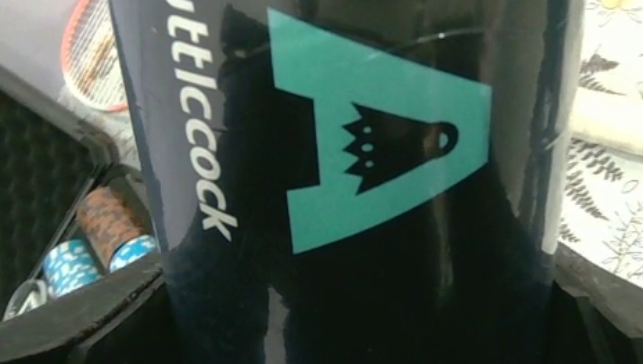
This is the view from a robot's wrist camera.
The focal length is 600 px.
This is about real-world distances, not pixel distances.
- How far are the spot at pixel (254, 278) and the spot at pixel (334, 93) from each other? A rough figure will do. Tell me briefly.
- Approximately 3 centimetres.
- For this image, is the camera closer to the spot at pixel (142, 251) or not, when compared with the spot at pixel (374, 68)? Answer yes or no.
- no
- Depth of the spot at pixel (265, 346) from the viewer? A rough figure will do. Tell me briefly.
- The depth is 8 centimetres.
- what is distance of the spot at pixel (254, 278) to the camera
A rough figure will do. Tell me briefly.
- The depth is 7 centimetres.
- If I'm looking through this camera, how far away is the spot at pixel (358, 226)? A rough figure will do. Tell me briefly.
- Maybe 7 centimetres.
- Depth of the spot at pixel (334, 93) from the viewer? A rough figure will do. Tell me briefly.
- Roughly 6 centimetres from the viewpoint.
